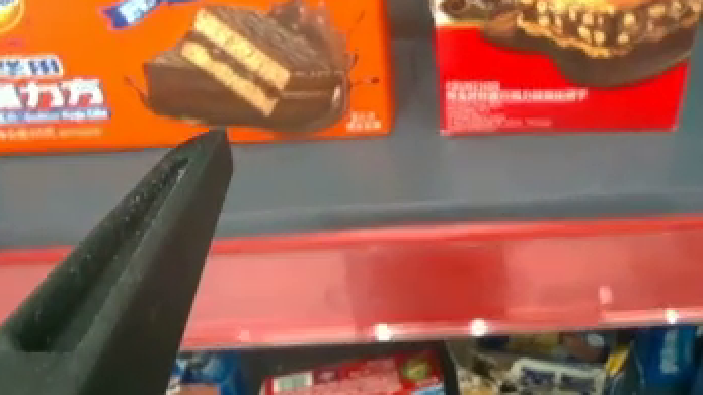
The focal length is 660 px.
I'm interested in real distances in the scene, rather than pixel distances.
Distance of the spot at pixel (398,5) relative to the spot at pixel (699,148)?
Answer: around 186 mm
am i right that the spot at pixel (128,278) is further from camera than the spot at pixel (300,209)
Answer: nope
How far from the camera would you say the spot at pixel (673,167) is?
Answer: around 246 mm
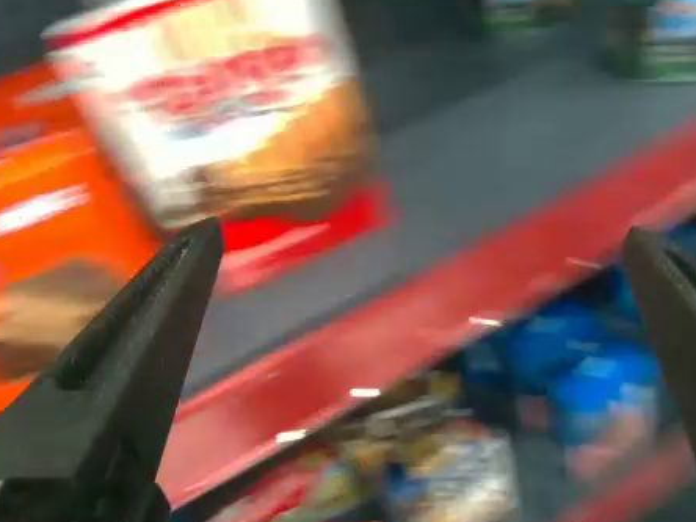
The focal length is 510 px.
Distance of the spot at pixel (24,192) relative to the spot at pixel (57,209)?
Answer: around 13 mm
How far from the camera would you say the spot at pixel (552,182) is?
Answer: around 284 mm
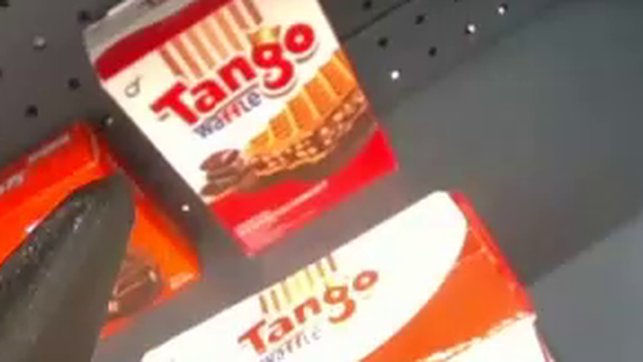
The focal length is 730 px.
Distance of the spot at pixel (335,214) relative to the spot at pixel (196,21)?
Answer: around 135 mm
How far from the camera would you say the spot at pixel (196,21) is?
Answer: around 317 mm
